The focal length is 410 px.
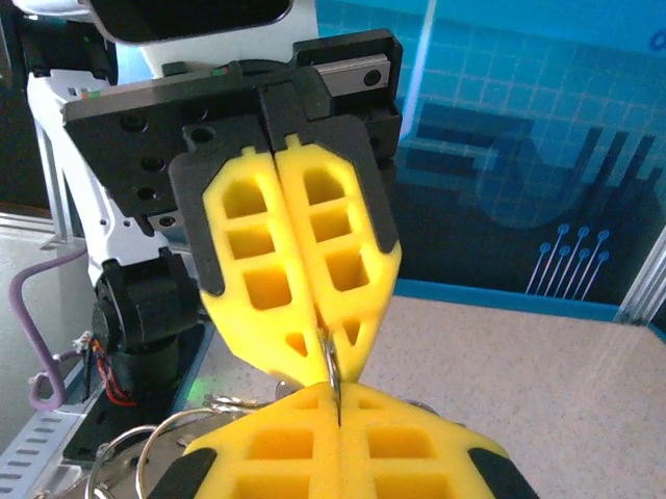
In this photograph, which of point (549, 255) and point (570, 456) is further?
point (549, 255)

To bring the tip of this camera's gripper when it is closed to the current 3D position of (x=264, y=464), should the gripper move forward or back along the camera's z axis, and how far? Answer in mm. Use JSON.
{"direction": "back", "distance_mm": 33}

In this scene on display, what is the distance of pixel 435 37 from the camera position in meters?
0.568

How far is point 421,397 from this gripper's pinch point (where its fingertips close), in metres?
0.419

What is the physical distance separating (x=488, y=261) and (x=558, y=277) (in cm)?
13.8

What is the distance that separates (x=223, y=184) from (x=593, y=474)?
1.624ft

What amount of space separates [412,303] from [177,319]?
39.6 cm

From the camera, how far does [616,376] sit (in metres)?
0.564

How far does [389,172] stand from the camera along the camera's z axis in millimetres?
160

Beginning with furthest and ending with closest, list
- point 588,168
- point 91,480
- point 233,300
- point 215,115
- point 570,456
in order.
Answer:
point 588,168, point 570,456, point 91,480, point 215,115, point 233,300

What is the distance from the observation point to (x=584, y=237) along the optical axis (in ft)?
2.317

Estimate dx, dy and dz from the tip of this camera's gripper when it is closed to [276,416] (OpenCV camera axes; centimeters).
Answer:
(-1.2, -0.5, -1.9)

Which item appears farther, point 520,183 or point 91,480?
point 520,183

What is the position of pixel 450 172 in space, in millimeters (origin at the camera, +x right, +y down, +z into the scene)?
(186, -132, 656)

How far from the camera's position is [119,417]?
1.255 ft

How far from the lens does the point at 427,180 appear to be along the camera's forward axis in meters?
0.662

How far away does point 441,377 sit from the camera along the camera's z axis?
1.675 feet

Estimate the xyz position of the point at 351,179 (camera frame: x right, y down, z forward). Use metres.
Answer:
(0.004, -0.019, 0.106)

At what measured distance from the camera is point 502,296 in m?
0.737

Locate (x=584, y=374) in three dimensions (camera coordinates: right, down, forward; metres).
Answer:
(0.345, 0.168, 0.558)

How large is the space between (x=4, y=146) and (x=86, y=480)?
24.21 inches

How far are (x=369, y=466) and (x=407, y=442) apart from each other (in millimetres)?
15

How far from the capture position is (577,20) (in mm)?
557

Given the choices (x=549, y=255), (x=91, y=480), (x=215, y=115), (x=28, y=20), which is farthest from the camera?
(x=549, y=255)

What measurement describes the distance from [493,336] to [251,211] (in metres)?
0.579

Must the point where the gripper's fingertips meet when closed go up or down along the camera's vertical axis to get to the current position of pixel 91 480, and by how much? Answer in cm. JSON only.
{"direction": "down", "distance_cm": 14.4}

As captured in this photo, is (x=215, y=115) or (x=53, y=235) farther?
(x=53, y=235)
